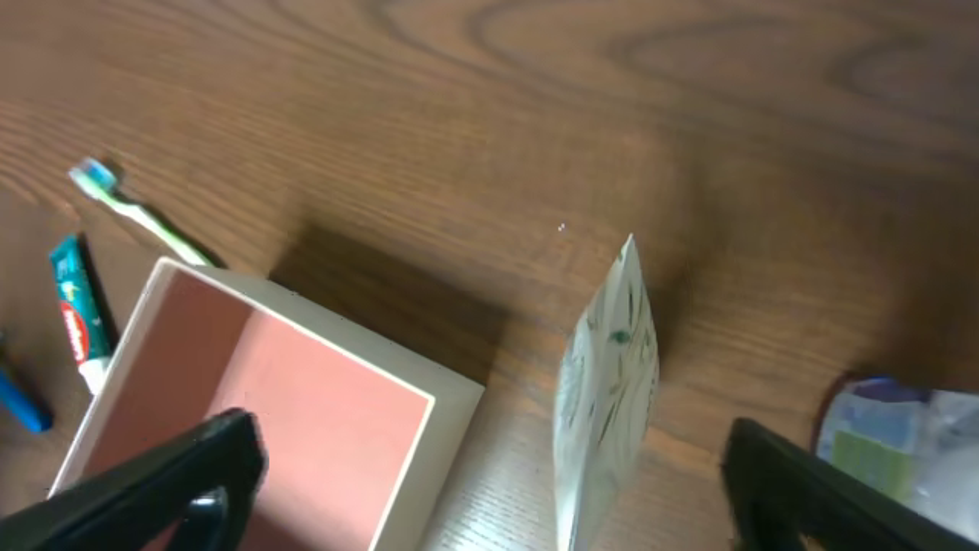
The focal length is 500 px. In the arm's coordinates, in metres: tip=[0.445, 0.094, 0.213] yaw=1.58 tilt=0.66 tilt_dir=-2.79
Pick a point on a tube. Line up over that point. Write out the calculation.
Tube: at (608, 398)
Spot straight below the gripper: (577, 396)
Error right in the picture ≈ 0.023 m
Error up in the picture ≈ 0.010 m
Picture right, in the arm's axes = (cos(yaw), sin(yaw)) = (cos(1.58), sin(1.58)) = (-0.009, 1.000)
Picture up, in the arm's axes = (-sin(yaw), cos(yaw)) = (-1.000, -0.009)
Move = error right · picture right + error up · picture up = 0.023 · (-0.009, 1.000) + 0.010 · (-1.000, -0.009) = (-0.010, 0.023) m
Target = tip + move = (0.445, 0.094) + (-0.010, 0.023) = (0.435, 0.117) m
Length of the move = √((-0.010)² + 0.023²) = 0.025 m
Lined up to begin with (within 0.02 m)? 0.025 ≥ 0.02, so no
